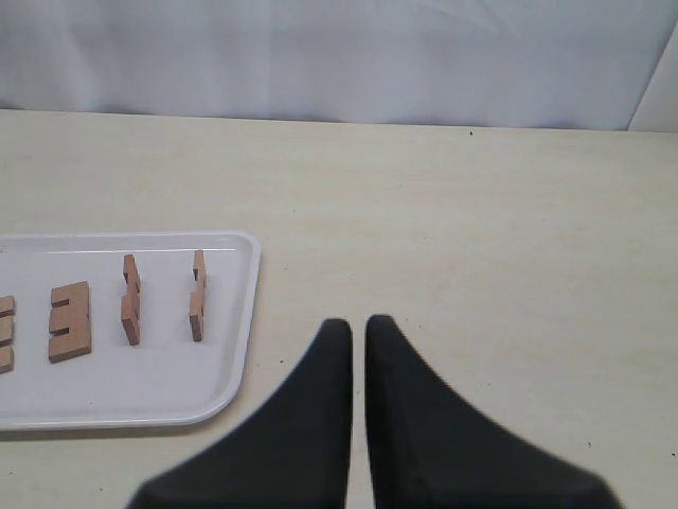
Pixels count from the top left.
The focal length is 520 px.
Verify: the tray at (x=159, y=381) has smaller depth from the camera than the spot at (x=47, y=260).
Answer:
yes
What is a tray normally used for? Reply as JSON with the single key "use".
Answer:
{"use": "holding or carrying small items"}
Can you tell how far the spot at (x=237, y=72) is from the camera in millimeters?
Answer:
It's roughly 688 mm from the lens.
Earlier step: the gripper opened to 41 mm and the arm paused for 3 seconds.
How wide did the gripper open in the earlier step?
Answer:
41 mm
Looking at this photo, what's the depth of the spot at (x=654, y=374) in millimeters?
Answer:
The camera is 362 mm from the spot at (x=654, y=374).
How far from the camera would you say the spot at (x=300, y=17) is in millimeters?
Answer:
Maybe 639 mm.
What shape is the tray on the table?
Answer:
Rectangular with rounded corners
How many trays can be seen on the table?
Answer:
Just one
